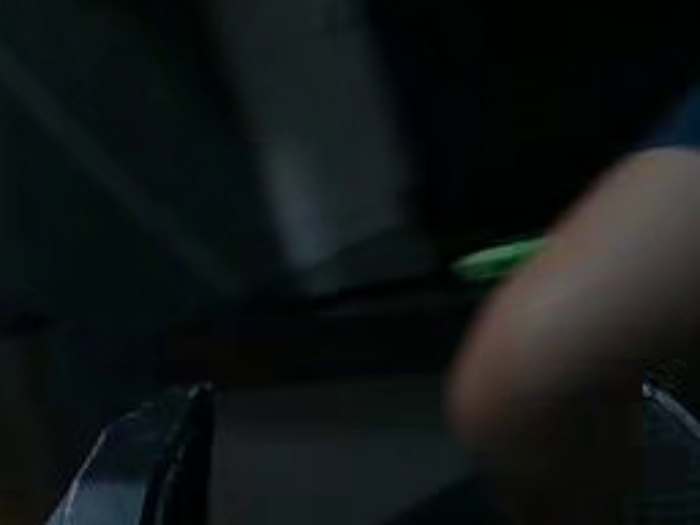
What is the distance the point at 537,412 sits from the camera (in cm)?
51.7

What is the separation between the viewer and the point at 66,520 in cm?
8.1

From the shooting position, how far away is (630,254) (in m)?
0.530

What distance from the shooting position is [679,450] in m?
0.097

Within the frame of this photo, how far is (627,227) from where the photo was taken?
53.9cm

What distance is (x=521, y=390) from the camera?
52.1cm

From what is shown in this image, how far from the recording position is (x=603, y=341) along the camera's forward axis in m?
0.516

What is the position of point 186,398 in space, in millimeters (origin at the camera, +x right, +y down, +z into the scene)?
(-14, 12, 96)

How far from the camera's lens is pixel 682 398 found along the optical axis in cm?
10.2

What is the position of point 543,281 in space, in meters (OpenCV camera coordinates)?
(0.094, 0.008, 0.543)

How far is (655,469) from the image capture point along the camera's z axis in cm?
10.2
